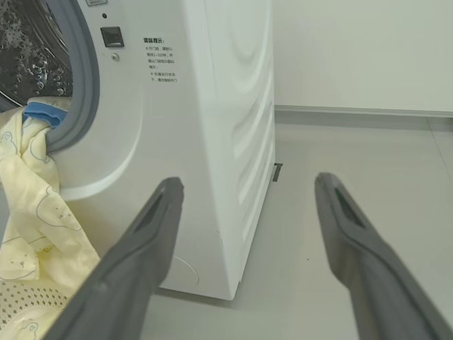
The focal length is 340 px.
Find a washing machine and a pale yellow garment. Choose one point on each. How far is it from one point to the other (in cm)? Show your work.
Washing machine: at (5, 1), depth: about 60.4 cm
Pale yellow garment: at (45, 243), depth: about 48.6 cm
Offset across the image: about 43.8 cm
Depth offset = 60.4 - 48.6 = 11.8 cm
Distance = sqrt(offset across the image^2 + depth offset^2) = sqrt(43.8^2 + 11.8^2) = 45.4 cm
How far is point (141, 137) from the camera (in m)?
0.403
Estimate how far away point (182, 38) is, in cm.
32.4
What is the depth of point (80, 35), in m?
0.364
